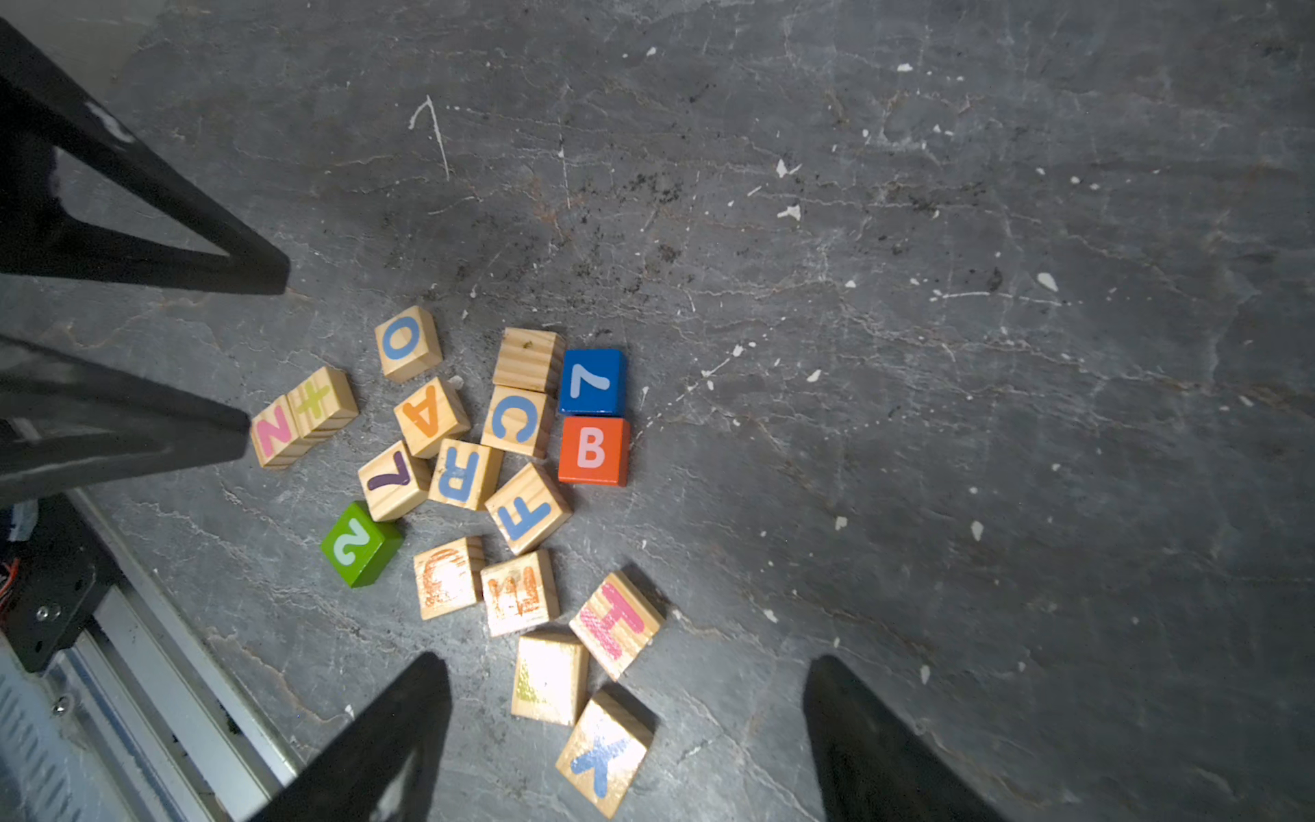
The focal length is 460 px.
(1) Range to the wooden block at pixel <618, 623>? No need to be exact. Don't use digits.
Solution: twenty centimetres
(2) How wide do my fingers need to spread to hold the wooden block at pixel <618, 623>? No need to be exact. Don't use digits.
Solution: three centimetres
